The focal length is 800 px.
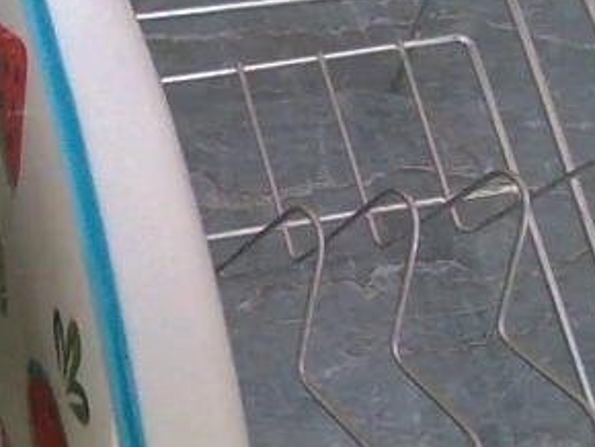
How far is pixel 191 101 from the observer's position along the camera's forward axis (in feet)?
1.028

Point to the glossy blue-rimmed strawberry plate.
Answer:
[83,220]

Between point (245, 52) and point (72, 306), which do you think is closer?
point (72, 306)

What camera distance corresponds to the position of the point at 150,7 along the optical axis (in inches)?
12.83

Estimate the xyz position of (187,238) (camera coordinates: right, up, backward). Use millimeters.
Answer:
(-8, -1, -61)

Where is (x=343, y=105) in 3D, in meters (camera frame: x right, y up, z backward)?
(0.018, 0.046, -0.324)

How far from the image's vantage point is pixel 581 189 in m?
0.331

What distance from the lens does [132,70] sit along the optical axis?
2.59 inches

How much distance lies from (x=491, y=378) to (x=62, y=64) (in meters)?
0.255

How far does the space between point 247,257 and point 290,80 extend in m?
0.076

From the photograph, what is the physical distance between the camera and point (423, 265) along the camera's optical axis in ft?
1.002

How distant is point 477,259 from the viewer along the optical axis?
31.0 centimetres

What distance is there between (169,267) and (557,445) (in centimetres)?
26.2

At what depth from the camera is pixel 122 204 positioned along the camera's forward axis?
2.36 inches

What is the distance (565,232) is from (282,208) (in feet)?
0.366

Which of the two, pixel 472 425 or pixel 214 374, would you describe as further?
pixel 472 425

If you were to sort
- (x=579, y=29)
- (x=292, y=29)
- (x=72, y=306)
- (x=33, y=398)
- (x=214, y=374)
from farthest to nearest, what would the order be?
(x=579, y=29) > (x=292, y=29) > (x=33, y=398) > (x=72, y=306) > (x=214, y=374)

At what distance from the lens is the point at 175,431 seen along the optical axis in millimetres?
57
